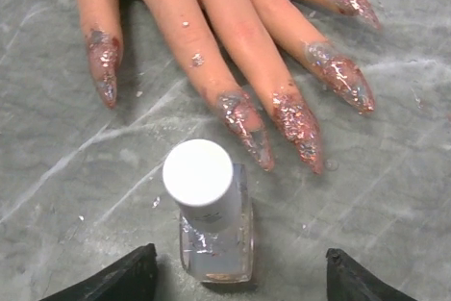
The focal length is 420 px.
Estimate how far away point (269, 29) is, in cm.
16.8
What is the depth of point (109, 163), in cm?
16.8
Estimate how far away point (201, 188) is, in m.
0.090
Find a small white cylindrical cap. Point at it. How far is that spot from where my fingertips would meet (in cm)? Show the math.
Where the fingertips would meet: pixel (239, 257), depth ≈ 14.9 cm
Small white cylindrical cap: pixel (198, 165), depth ≈ 9.1 cm
Ahead = object depth - fingertip depth = 9.1 - 14.9 = -5.8 cm
Right of the fingertips ≈ -0.7 cm
Down from the fingertips ≈ -2.7 cm
Distance = √(ahead² + right² + down²) = √((-5.8)² + (-0.7)² + (-2.7)²) = 6.4 cm
